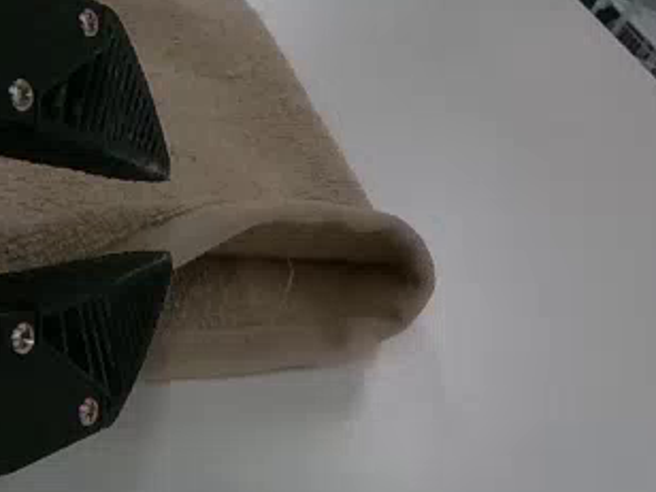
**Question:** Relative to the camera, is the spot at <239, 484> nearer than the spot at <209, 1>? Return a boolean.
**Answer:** True

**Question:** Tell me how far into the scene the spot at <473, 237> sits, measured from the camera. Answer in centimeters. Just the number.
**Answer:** 34.5

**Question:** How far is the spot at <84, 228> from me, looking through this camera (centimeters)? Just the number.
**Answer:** 24.3

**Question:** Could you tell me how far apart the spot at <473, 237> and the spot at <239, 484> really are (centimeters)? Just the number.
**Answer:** 16.8

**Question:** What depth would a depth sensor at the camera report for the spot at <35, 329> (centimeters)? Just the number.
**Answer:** 14.6

